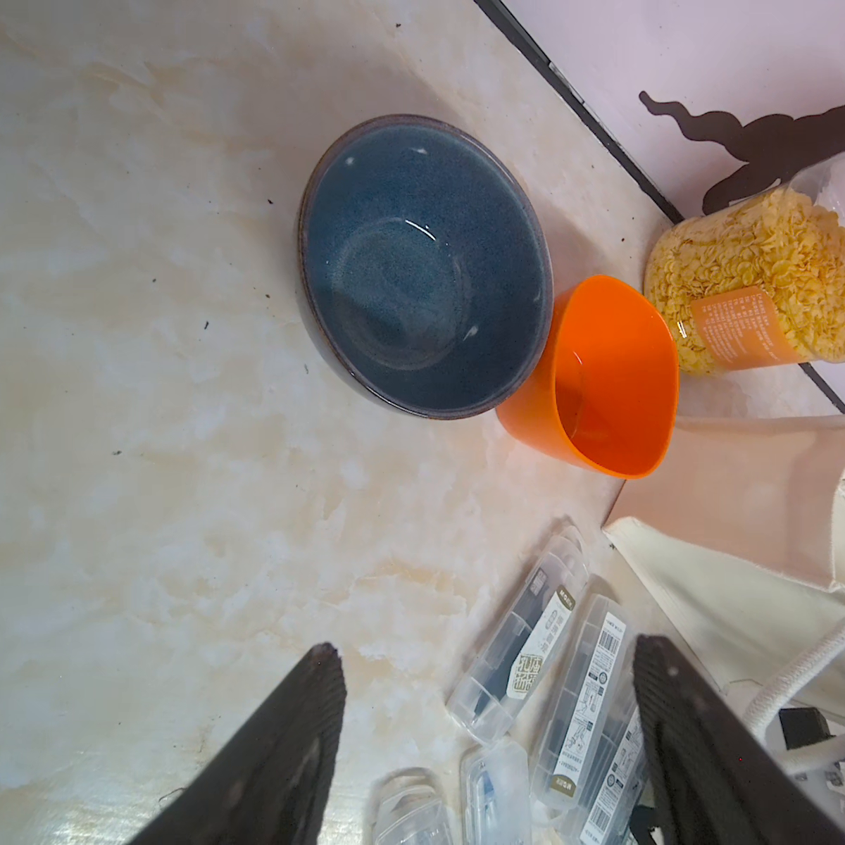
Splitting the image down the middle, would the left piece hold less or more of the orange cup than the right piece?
less
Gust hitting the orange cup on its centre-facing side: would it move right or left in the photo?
right
